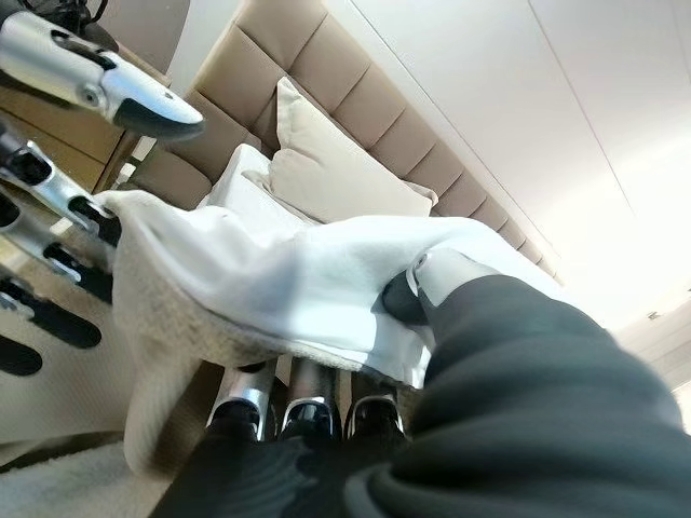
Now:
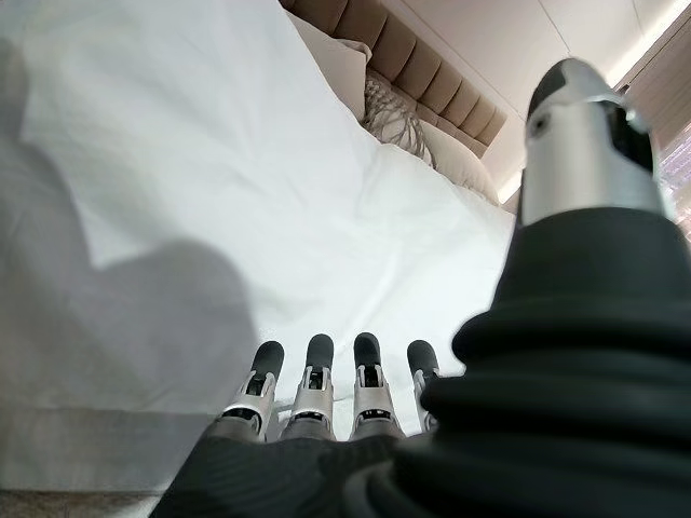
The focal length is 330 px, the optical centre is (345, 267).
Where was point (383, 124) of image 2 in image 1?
hidden
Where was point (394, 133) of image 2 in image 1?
hidden
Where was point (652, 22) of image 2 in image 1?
out of view
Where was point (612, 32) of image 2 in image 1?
out of view
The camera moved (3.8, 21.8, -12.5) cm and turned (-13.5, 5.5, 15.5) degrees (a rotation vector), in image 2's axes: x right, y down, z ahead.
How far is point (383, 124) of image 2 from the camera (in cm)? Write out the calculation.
Same point in image 1: hidden, so can't triangulate
Depth by eye ≈ 117.6 cm
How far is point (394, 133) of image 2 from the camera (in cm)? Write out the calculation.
Same point in image 1: hidden, so can't triangulate
Depth by eye ≈ 120.1 cm
